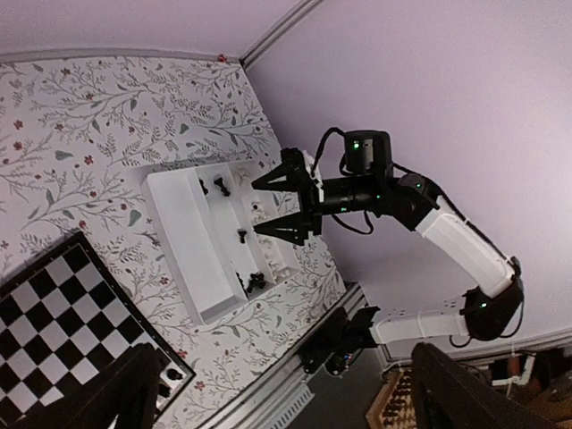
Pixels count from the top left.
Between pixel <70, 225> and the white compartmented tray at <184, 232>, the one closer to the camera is pixel <70, 225>.
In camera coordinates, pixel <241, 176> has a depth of 0.649 meters.
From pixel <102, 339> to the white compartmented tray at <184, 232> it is 0.232 meters.
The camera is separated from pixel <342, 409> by 0.626 meters.
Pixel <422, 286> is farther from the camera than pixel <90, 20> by 0.310 meters.
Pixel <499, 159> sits 0.535 meters from the camera.
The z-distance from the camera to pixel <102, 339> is 0.344 meters.
